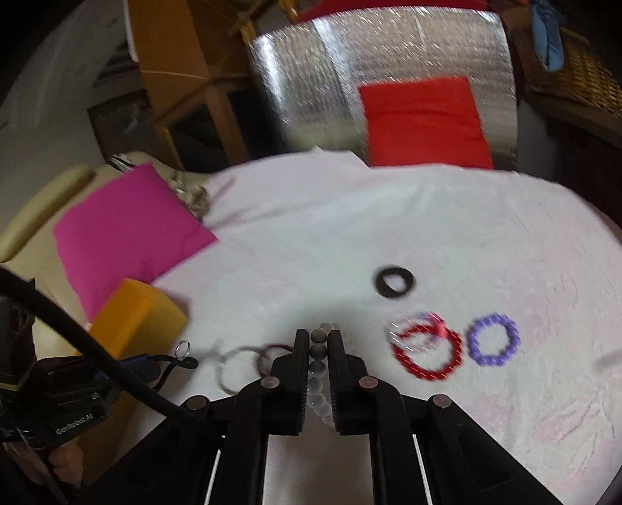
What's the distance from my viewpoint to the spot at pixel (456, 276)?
It's roughly 9.5 inches from the lens.
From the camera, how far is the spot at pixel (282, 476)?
Around 5.5 inches.
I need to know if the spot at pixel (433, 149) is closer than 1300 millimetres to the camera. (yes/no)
Yes.
